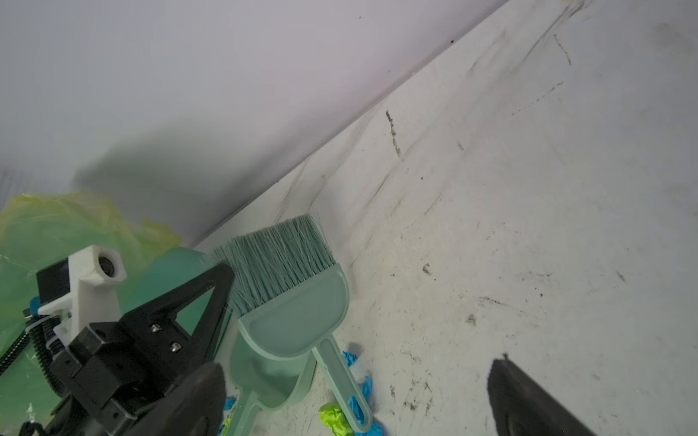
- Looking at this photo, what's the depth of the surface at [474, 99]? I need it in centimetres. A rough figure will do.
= 29
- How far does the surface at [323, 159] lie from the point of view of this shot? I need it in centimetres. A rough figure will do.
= 43
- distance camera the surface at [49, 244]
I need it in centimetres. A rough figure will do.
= 31
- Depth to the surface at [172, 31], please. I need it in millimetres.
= 307
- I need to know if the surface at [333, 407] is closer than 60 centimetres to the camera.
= Yes
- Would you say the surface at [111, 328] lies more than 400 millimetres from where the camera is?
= No
